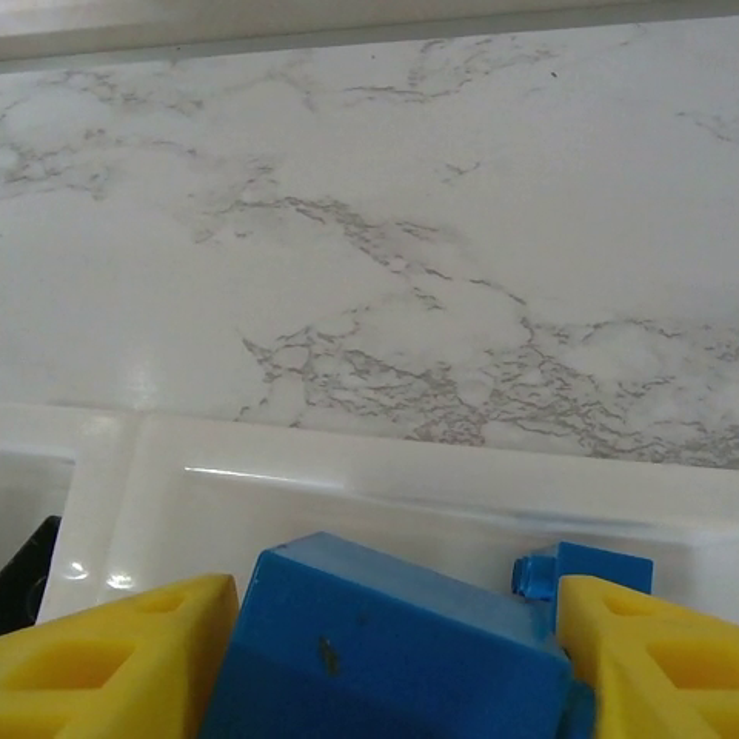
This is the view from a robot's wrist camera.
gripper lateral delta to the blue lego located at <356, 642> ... left by 4 mm
